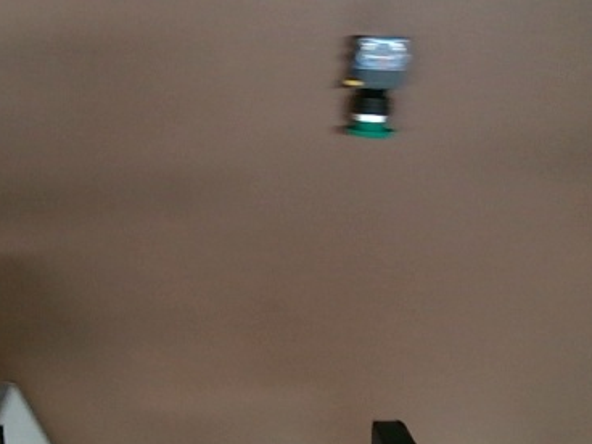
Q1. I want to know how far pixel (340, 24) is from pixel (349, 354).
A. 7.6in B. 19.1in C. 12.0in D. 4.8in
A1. C

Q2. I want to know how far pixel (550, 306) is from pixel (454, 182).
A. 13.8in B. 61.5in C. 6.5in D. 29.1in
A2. C

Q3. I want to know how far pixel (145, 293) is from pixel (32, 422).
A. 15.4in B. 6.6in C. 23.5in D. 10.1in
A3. B

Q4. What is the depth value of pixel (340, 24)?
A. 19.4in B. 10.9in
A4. A

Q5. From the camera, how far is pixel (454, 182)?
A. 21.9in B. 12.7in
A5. A

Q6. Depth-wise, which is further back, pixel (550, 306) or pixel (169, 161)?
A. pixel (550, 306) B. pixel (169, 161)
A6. A

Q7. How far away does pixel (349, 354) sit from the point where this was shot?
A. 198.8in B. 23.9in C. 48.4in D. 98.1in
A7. B

